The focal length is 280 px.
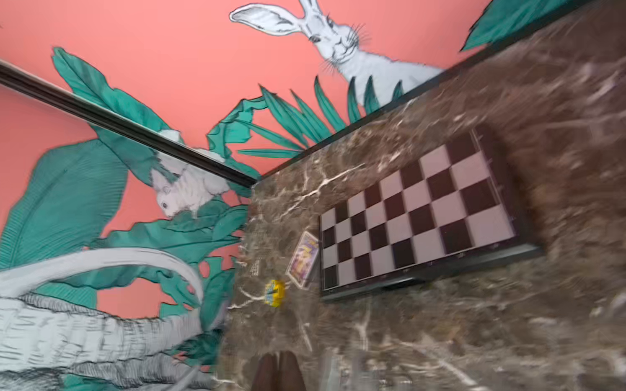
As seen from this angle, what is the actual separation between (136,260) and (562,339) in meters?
0.771

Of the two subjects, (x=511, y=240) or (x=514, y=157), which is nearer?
(x=511, y=240)

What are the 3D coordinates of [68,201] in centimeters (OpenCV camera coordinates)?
(-58.0, 1.3, 59.1)

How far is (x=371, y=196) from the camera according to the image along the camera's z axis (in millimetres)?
444

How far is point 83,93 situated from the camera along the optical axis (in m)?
0.624

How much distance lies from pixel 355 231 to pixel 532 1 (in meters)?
0.343

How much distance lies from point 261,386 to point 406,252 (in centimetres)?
32.4

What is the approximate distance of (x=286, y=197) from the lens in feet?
2.261

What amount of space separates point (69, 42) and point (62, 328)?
1.839ft

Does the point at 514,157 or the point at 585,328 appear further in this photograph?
the point at 514,157

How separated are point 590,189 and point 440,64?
0.268 m

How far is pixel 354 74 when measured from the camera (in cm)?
51.1

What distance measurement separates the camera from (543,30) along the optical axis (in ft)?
1.208

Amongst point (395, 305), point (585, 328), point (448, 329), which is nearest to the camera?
point (585, 328)

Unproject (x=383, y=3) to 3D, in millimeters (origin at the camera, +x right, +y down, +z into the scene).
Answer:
(92, -243, 402)

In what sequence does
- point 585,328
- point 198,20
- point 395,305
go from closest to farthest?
1. point 585,328
2. point 395,305
3. point 198,20

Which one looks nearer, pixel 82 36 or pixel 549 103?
pixel 549 103

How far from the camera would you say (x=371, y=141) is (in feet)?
1.718

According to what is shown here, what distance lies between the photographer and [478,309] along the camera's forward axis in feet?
1.051

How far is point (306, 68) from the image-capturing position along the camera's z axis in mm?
508

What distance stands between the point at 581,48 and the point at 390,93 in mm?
246

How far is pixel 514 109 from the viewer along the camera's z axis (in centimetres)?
36.1

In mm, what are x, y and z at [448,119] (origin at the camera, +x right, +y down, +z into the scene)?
(184, -98, 421)
